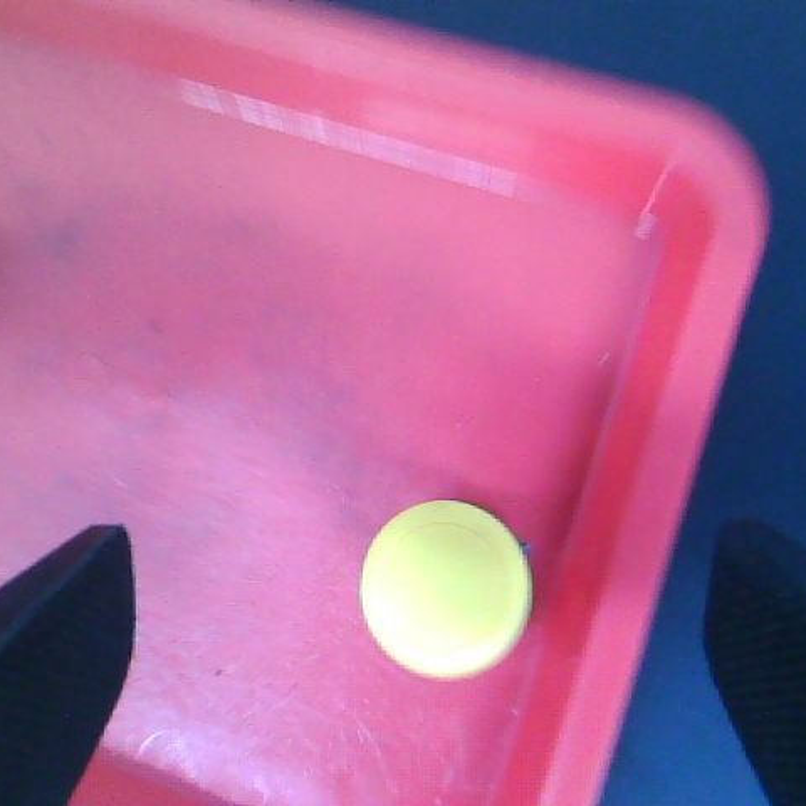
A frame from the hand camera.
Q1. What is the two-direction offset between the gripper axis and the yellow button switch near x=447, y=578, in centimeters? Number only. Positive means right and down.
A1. 0.7, 4.4

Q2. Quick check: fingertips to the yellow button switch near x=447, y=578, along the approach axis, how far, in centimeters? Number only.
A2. 6.4

